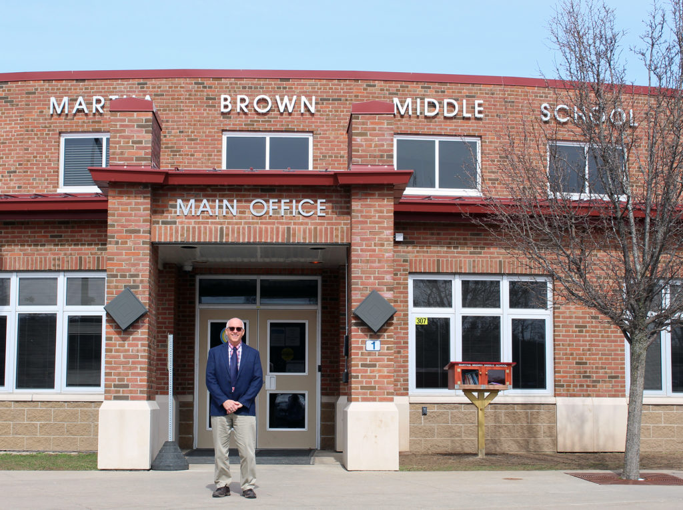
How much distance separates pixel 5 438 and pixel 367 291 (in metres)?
6.58

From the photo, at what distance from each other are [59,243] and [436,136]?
22.4 ft

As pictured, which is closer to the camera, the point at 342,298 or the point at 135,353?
the point at 135,353

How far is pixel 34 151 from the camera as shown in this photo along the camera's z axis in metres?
14.9

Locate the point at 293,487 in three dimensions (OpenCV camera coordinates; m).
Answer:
(-0.54, 2.62, 9.32)

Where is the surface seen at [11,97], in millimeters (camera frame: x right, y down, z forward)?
(-6021, -2862, 15062)

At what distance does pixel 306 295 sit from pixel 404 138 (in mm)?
3364

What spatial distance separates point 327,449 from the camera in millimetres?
14328

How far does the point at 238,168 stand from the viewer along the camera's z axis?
1499 cm

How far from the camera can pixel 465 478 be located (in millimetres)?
10227

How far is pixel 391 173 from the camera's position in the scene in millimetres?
11305

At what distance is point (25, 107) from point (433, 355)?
855 cm

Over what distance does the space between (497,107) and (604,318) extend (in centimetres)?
425

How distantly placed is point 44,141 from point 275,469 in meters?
7.69

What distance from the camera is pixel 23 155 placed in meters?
14.9

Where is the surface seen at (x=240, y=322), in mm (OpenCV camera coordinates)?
(-1089, 729, 8906)

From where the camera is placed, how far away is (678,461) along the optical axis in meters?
12.6

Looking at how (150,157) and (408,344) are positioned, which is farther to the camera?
(408,344)

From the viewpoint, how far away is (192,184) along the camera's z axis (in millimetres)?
11359

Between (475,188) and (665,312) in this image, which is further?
(475,188)

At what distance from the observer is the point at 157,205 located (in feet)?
37.5
